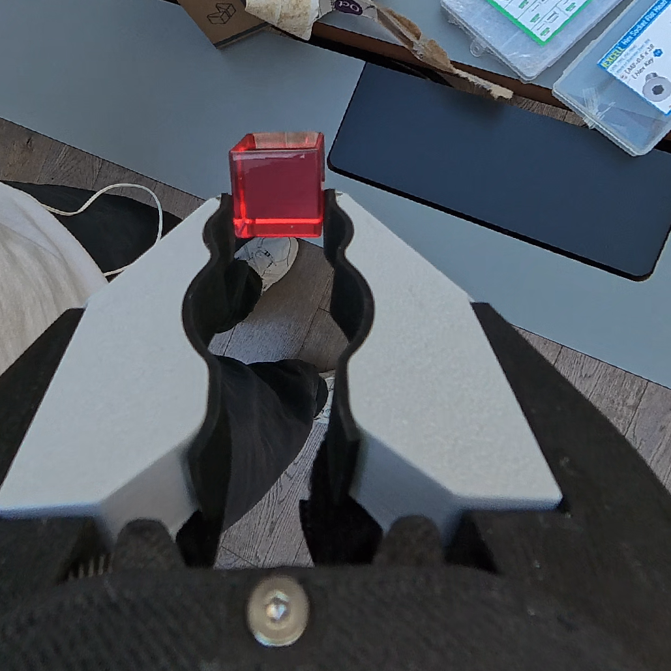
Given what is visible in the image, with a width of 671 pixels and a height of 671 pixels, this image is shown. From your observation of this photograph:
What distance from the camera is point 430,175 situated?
41.3cm

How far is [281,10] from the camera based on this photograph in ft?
1.08

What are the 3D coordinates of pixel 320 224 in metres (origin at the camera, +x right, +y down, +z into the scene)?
(-0.005, -0.031, 0.140)

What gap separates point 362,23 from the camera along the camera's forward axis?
1.332 ft

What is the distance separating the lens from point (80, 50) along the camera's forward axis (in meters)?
0.44

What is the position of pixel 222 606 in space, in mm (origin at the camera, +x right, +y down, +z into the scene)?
(-11, 25, 55)

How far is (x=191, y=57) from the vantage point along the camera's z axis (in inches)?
16.85

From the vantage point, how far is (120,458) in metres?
0.07

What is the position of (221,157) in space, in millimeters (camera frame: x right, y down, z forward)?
(-103, -160, 436)

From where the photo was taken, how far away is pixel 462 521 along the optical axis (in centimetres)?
7.0

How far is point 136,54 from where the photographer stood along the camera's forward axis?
1.427ft

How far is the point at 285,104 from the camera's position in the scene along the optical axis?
0.42 metres
